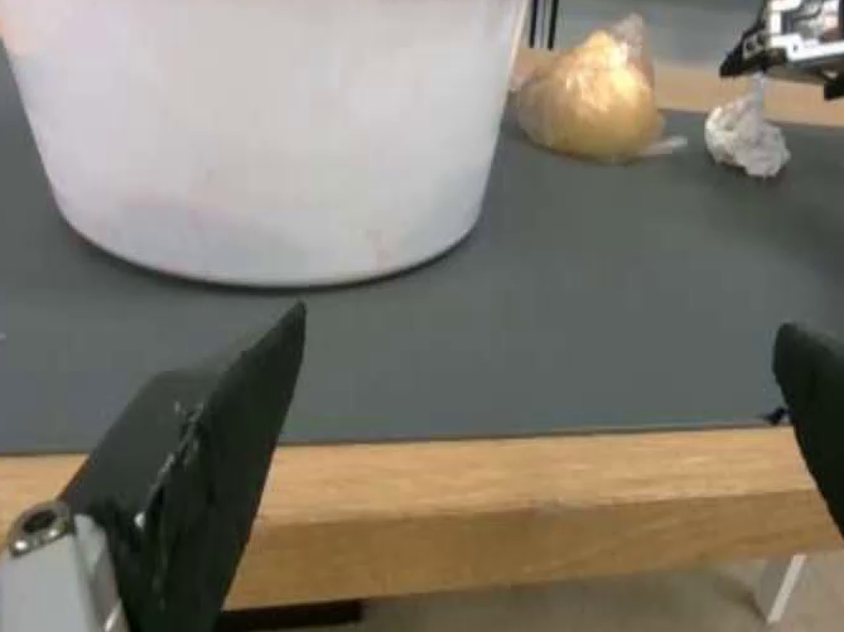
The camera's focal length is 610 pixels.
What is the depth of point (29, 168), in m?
0.275
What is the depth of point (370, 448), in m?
0.172
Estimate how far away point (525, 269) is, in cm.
26.8
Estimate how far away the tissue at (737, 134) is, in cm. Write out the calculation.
Actual size ≈ 4.8 cm
Opposite edges: (706, 145), (773, 123)
Size in the image = √((773 - 706)² + (145 - 123)²) = 71 px
Depth = focal length × actual size / size in the image = 610 × 4.8 / 71 = 41.2 cm
